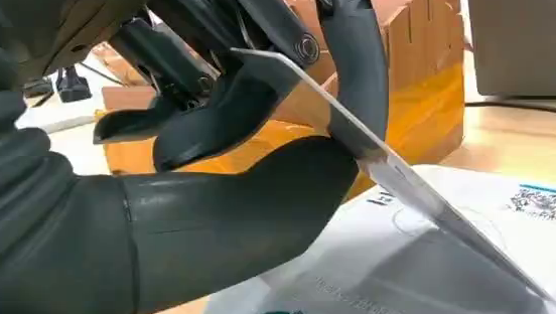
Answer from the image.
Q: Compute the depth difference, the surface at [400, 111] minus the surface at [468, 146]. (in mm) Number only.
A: -59
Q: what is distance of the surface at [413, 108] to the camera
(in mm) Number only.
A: 257
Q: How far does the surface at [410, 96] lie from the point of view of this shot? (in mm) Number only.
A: 251
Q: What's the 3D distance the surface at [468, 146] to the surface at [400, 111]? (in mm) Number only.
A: 93
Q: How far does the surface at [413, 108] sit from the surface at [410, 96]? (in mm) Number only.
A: 9
